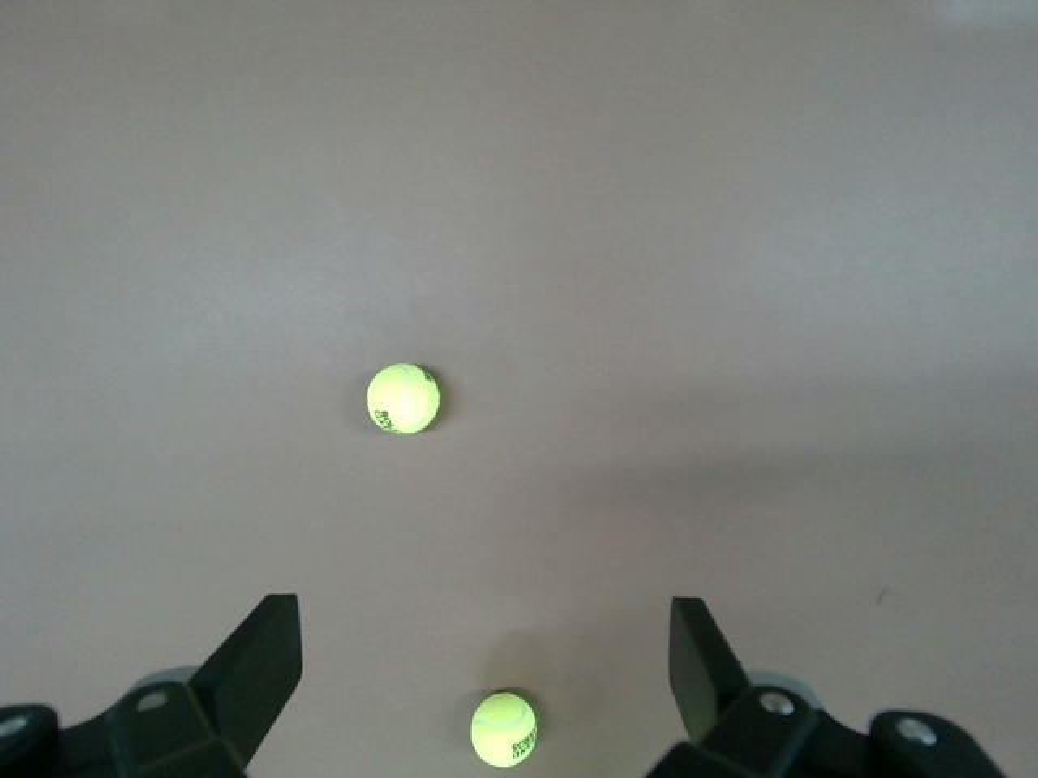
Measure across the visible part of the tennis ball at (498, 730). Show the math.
Physical size ≈ 6.5 cm
Opposite edges: (471, 730), (536, 730)
Size in pixels = 536 − 471 = 65 px
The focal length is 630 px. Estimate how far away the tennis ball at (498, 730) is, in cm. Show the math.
Depth = focal length × physical size / size in pixels = 630 × 6.5 / 65 = 63.0 cm
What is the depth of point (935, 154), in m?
0.62
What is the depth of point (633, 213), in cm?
62.6
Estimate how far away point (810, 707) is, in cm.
10.4
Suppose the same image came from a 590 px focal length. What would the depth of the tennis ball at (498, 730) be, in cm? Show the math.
Depth = focal length × physical size / size in pixels = 590 × 6.5 / 65 = 59.0 cm
